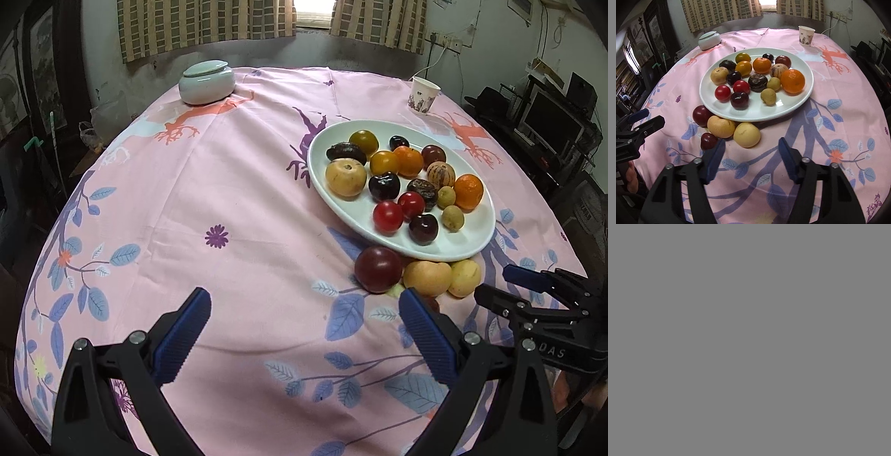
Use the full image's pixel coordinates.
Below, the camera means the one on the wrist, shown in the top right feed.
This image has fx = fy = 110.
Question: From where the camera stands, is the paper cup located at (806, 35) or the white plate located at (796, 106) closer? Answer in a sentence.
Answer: It looks like the white plate is nearer.

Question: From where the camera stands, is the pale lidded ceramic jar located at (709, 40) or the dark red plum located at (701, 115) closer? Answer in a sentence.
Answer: It looks like the dark red plum is nearer.

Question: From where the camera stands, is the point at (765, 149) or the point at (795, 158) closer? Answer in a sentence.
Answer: It looks like the point at (795, 158) is nearer.

